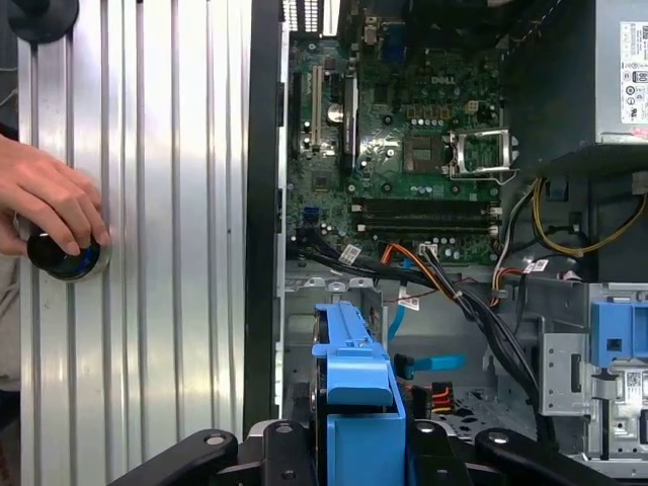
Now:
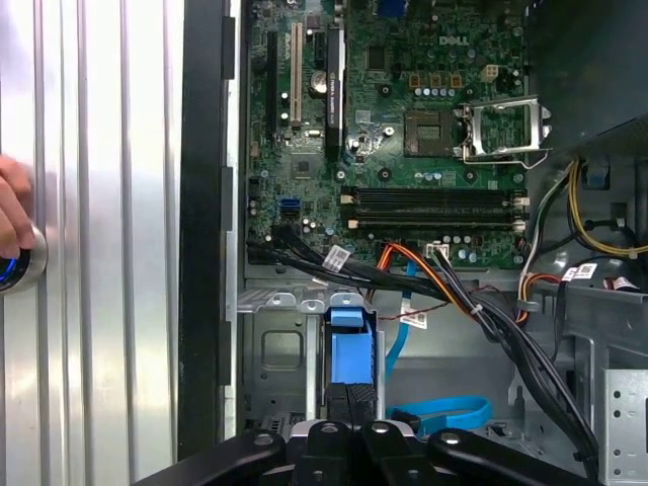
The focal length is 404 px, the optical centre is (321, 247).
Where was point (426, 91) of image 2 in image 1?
[420, 121]
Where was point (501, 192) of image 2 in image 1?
[480, 203]
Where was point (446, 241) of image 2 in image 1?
[435, 242]
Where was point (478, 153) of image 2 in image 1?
[461, 171]
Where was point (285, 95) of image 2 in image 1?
[307, 124]
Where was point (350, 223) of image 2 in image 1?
[359, 227]
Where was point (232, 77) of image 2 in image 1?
[282, 125]
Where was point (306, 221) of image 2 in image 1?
[323, 225]
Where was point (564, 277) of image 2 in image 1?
[525, 270]
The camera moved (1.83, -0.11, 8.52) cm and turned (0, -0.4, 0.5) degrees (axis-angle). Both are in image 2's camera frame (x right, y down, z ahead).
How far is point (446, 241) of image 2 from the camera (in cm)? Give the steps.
Match in image 1: (435, 242)
Lens distortion: small
With the camera's turn undone = (435, 242) rotated by (0, 0.4, -0.5) degrees = (438, 241)
Shift in x = 438 - 446 = -8 px, too small to triangulate
Depth by eye: about 33.9 cm
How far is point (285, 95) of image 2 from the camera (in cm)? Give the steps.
Match in image 1: (307, 124)
Lens distortion: small
With the camera's turn undone = (307, 124) rotated by (0, 0.4, -0.5) degrees = (309, 124)
Shift in y = 124 - 95 = 29 px
Pixels from centre = 124 - 247 = -123 px
Depth = (focal length * move down - pixels from centre * move ahead) / shift = (404 * (-0.11) - (-123) * 8.52) / 29 = (-44.44 - (-1047.96)) / 29 = 1003.52 / 29 = 34.6 cm
